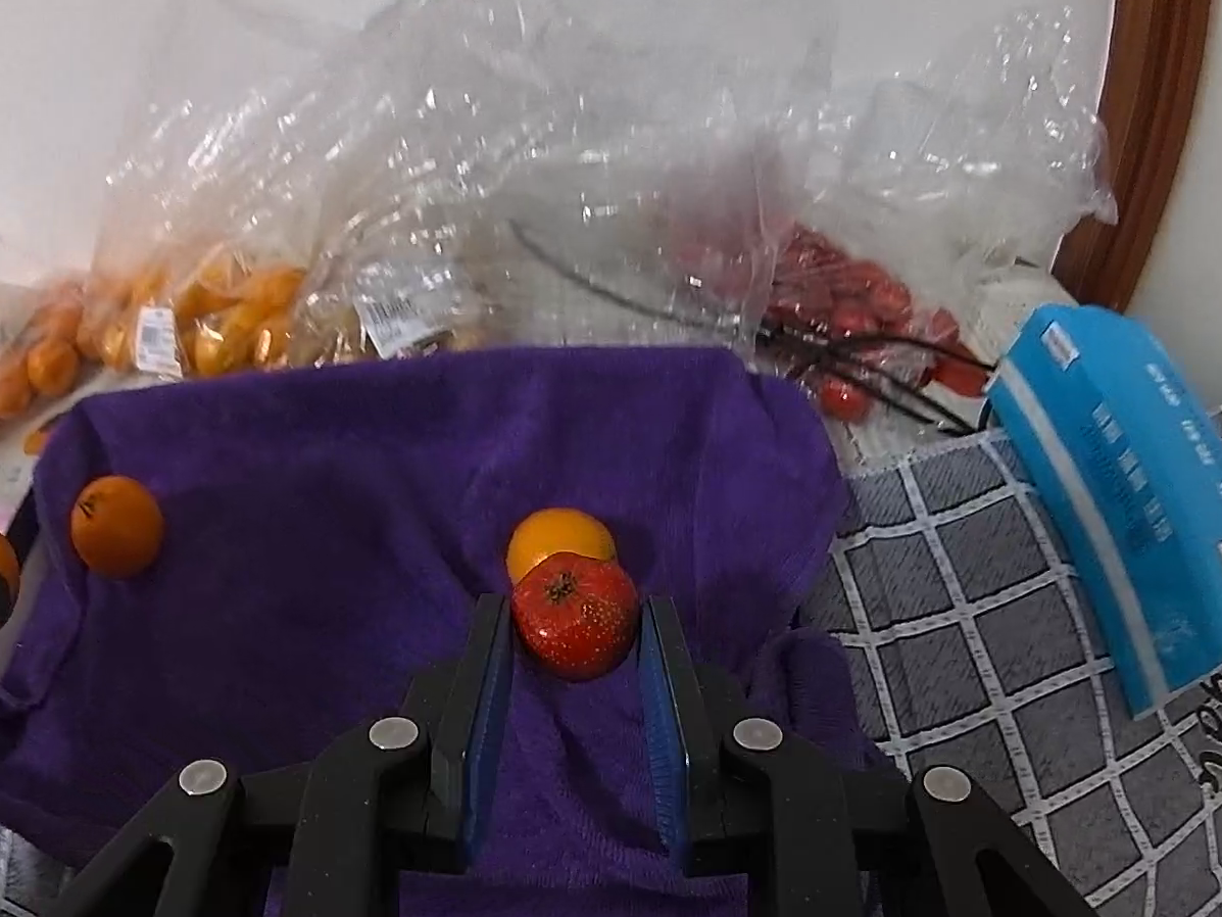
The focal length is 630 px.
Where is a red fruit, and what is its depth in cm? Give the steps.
Location: (572, 606)
Endpoints: (533, 567), (624, 658)
Span in the image = √((624 - 533)² + (658 - 567)²) = 129 px
True span ≈ 2.4 cm
Depth = focal length · true span / span in the image = 630 · 2.4 / 129 = 11.7 cm
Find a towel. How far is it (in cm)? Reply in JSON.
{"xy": [345, 514], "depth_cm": 23.1}
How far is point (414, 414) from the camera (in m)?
0.246
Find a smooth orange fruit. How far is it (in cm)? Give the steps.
Location: (549, 532)
Endpoints: (506, 552), (605, 527)
Span in the image = √((605 - 506)² + (552 - 527)²) = 102 px
True span ≈ 3.2 cm
Depth = focal length · true span / span in the image = 630 · 3.2 / 102 = 19.8 cm
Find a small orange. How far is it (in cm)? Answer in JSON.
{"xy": [117, 523], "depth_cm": 20.0}
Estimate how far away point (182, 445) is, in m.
0.252
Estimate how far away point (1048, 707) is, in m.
0.151
